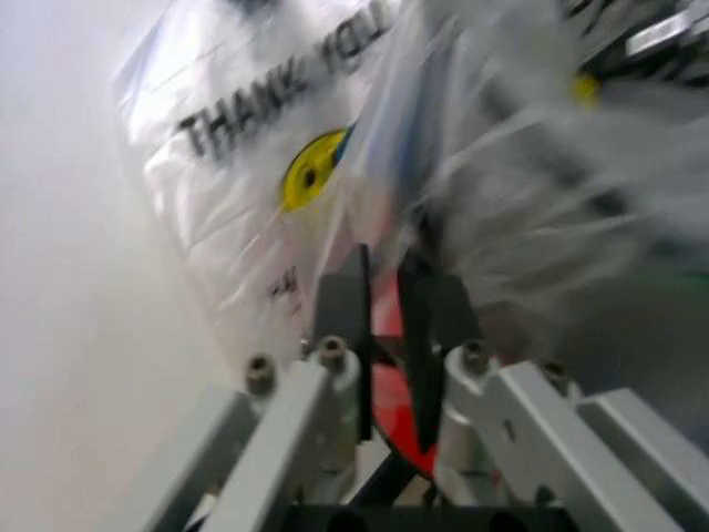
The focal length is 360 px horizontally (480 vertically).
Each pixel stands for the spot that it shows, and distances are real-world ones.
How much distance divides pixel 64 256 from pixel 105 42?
15.6 centimetres

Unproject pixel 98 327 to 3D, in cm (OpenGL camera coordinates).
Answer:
(-25.1, -4.3, -35.1)

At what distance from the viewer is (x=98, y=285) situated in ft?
1.14

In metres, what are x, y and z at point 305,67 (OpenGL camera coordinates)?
(-0.051, 0.164, -0.387)

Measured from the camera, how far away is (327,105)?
15.67 inches

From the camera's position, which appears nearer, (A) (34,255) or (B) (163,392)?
(A) (34,255)

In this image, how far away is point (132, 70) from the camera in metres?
0.34

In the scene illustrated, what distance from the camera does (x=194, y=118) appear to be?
0.35 m

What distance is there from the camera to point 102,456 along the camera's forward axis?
0.36 metres

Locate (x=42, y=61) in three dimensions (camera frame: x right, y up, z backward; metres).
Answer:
(-0.276, 0.138, -0.317)

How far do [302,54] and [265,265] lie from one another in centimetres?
17.5

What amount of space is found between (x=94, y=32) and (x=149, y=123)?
0.08 meters

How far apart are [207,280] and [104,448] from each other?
0.547 ft

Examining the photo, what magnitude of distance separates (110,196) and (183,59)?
123mm

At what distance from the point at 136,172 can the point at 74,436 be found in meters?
0.20

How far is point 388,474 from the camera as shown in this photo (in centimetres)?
52.7

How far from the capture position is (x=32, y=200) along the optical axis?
1.054ft

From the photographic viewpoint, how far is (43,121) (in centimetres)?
32.0

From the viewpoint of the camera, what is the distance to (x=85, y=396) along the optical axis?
351mm
